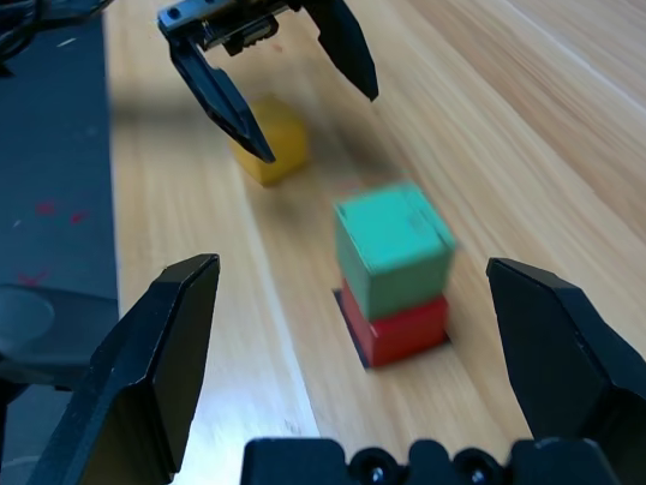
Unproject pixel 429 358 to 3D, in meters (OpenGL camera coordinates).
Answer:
(0.055, -0.060, -0.245)

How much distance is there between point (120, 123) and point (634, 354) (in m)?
0.398

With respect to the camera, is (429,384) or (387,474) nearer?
(387,474)

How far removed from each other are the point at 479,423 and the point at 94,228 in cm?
128.4

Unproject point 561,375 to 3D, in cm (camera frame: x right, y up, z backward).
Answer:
(4.7, -2.6, -9.2)

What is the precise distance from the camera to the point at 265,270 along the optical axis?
0.946ft

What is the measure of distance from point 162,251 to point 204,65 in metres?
0.120

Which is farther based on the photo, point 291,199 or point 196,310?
point 291,199

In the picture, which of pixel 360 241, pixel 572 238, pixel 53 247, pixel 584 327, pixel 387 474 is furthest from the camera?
pixel 53 247

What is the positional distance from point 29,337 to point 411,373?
13.50 inches

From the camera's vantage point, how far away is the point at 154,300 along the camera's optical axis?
3.75 inches

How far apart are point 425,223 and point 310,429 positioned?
0.113 m

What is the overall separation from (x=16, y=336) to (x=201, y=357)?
0.374 meters

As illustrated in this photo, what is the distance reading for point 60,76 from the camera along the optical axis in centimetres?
183.9

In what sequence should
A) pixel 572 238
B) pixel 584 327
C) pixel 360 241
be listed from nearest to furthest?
1. pixel 584 327
2. pixel 360 241
3. pixel 572 238

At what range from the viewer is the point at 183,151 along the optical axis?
1.191 feet

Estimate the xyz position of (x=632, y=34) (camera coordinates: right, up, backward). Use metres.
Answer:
(0.267, 0.180, -0.411)

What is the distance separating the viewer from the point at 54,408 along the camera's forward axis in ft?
3.303

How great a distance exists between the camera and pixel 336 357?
24.9 centimetres

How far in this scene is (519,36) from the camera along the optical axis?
1.393 ft

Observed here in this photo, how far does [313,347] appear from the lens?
0.254 meters

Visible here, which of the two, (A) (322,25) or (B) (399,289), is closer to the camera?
(B) (399,289)

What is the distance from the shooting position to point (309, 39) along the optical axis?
0.448 metres
